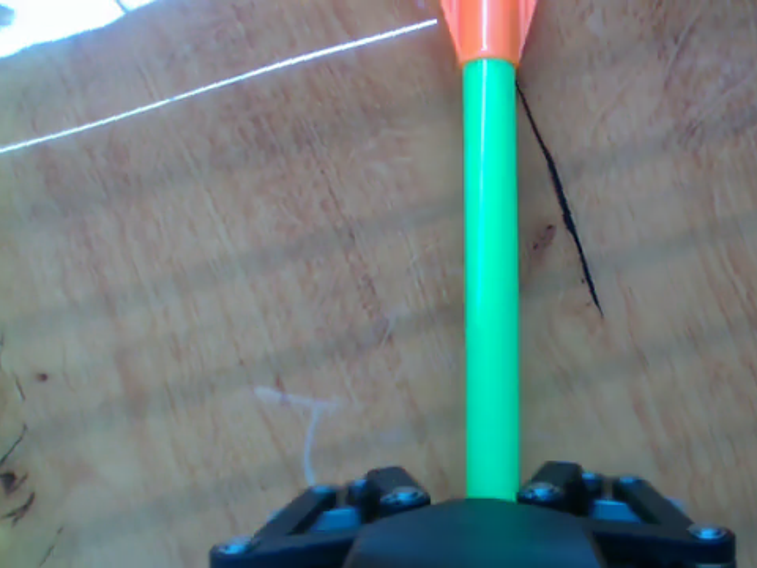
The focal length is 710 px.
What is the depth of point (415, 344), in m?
0.278
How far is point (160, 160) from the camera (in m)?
0.268
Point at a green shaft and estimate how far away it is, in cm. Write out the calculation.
Pixel: (489, 73)
Endpoints: (466, 280), (518, 279)
Size in pixels = √((518 - 466)² + (280 - 279)²) = 52 px
Physical size ≈ 1.9 cm
Distance from the camera = focal length × physical size / size in pixels = 710 × 1.9 / 52 = 25.9 cm
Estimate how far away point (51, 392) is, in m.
0.266
